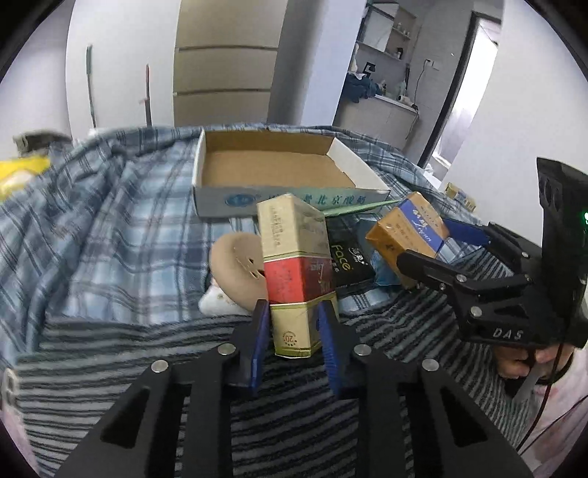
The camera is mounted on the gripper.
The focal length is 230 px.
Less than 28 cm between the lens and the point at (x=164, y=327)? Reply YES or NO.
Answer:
YES
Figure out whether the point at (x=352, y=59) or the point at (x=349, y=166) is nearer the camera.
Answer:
point at (x=349, y=166)
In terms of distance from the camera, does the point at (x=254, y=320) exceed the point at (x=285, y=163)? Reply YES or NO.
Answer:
NO
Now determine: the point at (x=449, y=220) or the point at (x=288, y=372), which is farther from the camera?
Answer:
point at (x=449, y=220)
